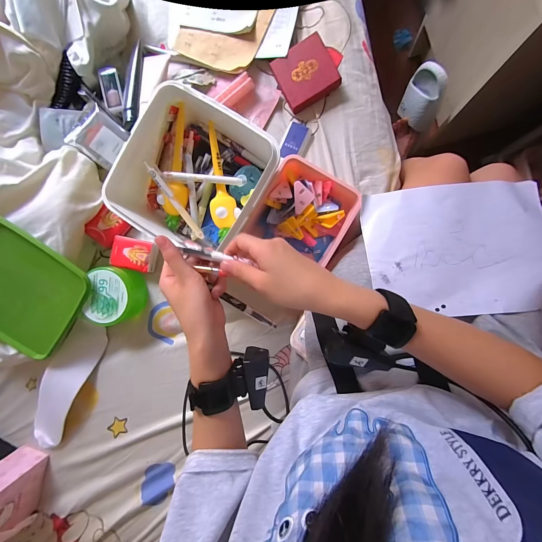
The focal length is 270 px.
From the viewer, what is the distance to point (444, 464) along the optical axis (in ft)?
0.698

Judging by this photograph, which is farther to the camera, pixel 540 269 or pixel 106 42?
pixel 106 42

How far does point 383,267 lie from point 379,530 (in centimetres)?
28.7

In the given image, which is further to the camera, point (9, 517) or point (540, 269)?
point (9, 517)

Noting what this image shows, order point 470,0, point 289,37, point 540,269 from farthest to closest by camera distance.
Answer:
point 470,0, point 289,37, point 540,269

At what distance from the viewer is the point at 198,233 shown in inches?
16.74

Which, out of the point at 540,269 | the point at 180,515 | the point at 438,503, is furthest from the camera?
the point at 540,269

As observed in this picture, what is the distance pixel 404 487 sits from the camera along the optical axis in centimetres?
19.9

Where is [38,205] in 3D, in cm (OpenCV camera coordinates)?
(-37.6, -10.6, 43.1)

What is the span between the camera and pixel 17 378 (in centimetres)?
52.4

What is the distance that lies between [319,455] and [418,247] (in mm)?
299

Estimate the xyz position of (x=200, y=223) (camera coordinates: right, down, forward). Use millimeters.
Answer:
(-119, -79, 446)

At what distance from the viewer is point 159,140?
16.44 inches

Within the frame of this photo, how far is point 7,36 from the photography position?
0.416m

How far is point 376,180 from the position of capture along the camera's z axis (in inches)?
17.76

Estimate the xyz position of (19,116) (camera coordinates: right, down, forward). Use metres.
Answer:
(-0.436, -0.268, 0.463)

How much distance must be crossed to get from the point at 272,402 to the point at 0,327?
1.606 feet

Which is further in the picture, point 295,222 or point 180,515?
point 295,222

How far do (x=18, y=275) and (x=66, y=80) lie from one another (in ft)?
1.163

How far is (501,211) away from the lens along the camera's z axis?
0.387 m

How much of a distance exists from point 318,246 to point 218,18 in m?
0.420

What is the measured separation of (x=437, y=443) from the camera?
22.9 centimetres

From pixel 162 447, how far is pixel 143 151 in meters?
0.518
